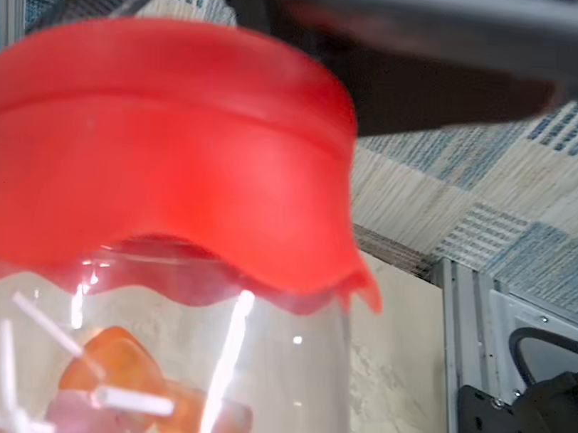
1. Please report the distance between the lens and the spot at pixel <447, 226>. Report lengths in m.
The camera is 0.759 m from the spot at pixel <447, 226>.
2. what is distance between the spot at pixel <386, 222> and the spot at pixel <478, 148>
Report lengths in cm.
That's roughly 14.2 cm.
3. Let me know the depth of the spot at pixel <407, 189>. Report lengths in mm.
About 738 mm.
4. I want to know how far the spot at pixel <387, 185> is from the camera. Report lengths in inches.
I'd say 29.1 in.
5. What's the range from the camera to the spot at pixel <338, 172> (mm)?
It's about 78 mm away.
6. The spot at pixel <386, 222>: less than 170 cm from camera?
yes
